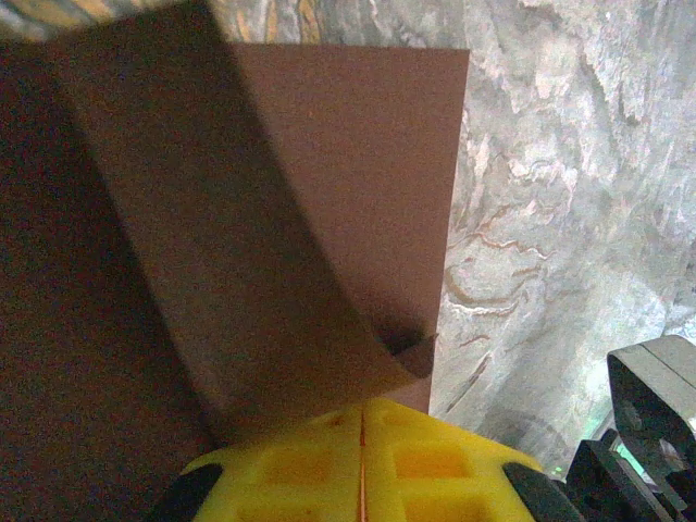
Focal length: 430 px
depth to pixel x=464, y=287: 11.1 centimetres
pixel x=462, y=222 observed depth: 10.0 centimetres
distant one of pixel x=519, y=44, pixel x=213, y=344: Pixel x=519, y=44
farther from camera (pixel x=413, y=290 vs pixel x=465, y=377): Pixel x=465, y=377
pixel x=559, y=236 distance from lens: 15.0 centimetres
Euclidean distance pixel x=559, y=236 to pixel x=213, y=344: 13.0 centimetres
